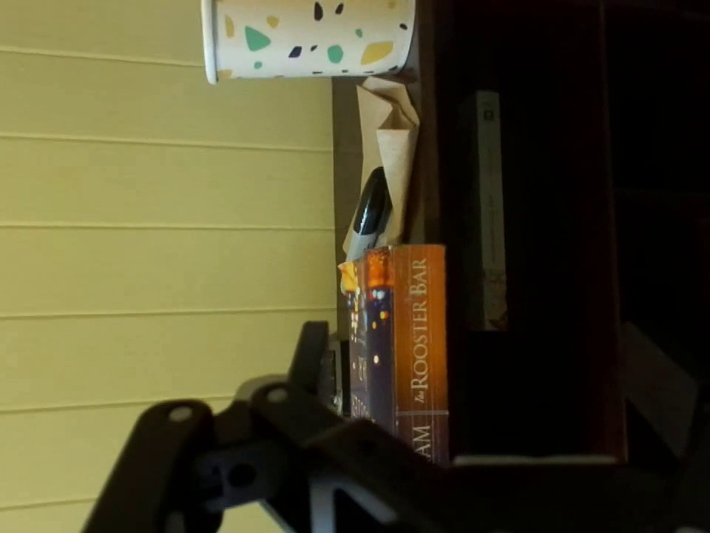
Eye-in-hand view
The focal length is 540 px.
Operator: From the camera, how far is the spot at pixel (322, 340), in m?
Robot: Roughly 0.142 metres.
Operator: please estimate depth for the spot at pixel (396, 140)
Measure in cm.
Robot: Roughly 28.7 centimetres from the viewpoint.
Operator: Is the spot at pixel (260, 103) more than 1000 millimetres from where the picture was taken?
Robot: No
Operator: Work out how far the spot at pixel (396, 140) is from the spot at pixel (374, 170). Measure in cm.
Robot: Close to 3.9 centimetres.
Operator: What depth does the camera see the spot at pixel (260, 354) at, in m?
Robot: The spot at pixel (260, 354) sits about 0.535 metres away.
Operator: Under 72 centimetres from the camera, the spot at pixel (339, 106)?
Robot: Yes
